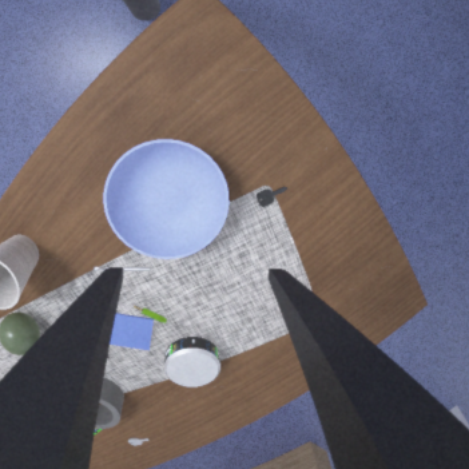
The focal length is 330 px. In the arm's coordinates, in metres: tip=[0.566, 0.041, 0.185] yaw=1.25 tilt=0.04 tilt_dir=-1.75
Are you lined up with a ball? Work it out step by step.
Ball: at (18, 333)
Where the gripper would land: (191, 160)
Error right in the picture ≈ -0.239 m
Error up in the picture ≈ -0.229 m
Picture right, in the arm's axes = (cos(yaw), sin(yaw)) = (cos(1.25), sin(1.25)) = (0.315, 0.949)
Picture up, in the arm's axes = (-sin(yaw), cos(yaw)) = (-0.949, 0.315)
Move = error right * picture right + error up * picture up = -0.239 * (0.315, 0.949) + (-0.229) * (-0.949, 0.315) = (0.142, -0.299) m
Target = tip + move = (0.566, 0.041) + (0.142, -0.299) = (0.708, -0.258) m
Distance to move = sqrt(0.142^2 + (-0.299)^2) = 0.331 m
Lined up (within 0.02 m)? 0.331 >= 0.02, so no
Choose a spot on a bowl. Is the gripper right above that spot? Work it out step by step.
Bowl: at (166, 199)
Where the gripper would land: (191, 160)
Error right in the picture ≈ -0.028 m
Error up in the picture ≈ -0.050 m
Picture right, in the arm's axes = (cos(yaw), sin(yaw)) = (cos(1.25), sin(1.25)) = (0.315, 0.949)
Picture up, in the arm's axes = (-sin(yaw), cos(yaw)) = (-0.949, 0.315)
Move = error right * picture right + error up * picture up = -0.028 * (0.315, 0.949) + (-0.050) * (-0.949, 0.315) = (0.039, -0.042) m
Target = tip + move = (0.566, 0.041) + (0.039, -0.042) = (0.605, -0.001) m
Distance to move = sqrt(0.039^2 + (-0.042)^2) = 0.057 m
Lined up (within 0.02 m)? 0.057 >= 0.02, so no
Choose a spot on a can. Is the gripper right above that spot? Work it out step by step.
Can: at (191, 361)
Where the gripper would land: (191, 160)
Error right in the picture ≈ 0.010 m
Error up in the picture ≈ -0.280 m
Picture right, in the arm's axes = (cos(yaw), sin(yaw)) = (cos(1.25), sin(1.25)) = (0.315, 0.949)
Picture up, in the arm's axes = (-sin(yaw), cos(yaw)) = (-0.949, 0.315)
Move = error right * picture right + error up * picture up = 0.010 * (0.315, 0.949) + (-0.280) * (-0.949, 0.315) = (0.269, -0.079) m
Target = tip + move = (0.566, 0.041) + (0.269, -0.079) = (0.835, -0.038) m
Distance to move = sqrt(0.269^2 + (-0.079)^2) = 0.280 m
Lined up (within 0.02 m)? 0.280 >= 0.02, so no
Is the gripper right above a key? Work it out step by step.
Key: at (269, 195)
Where the gripper would land: (191, 160)
Error right in the picture ≈ 0.095 m
Error up in the picture ≈ -0.040 m
Picture right, in the arm's axes = (cos(yaw), sin(yaw)) = (cos(1.25), sin(1.25)) = (0.315, 0.949)
Picture up, in the arm's axes = (-sin(yaw), cos(yaw)) = (-0.949, 0.315)
Move = error right * picture right + error up * picture up = 0.095 * (0.315, 0.949) + (-0.040) * (-0.949, 0.315) = (0.068, 0.078) m
Target = tip + move = (0.566, 0.041) + (0.068, 0.078) = (0.634, 0.119) m
Distance to move = sqrt(0.068^2 + 0.078^2) = 0.103 m
Lined up (within 0.02 m)? 0.103 >= 0.02, so no
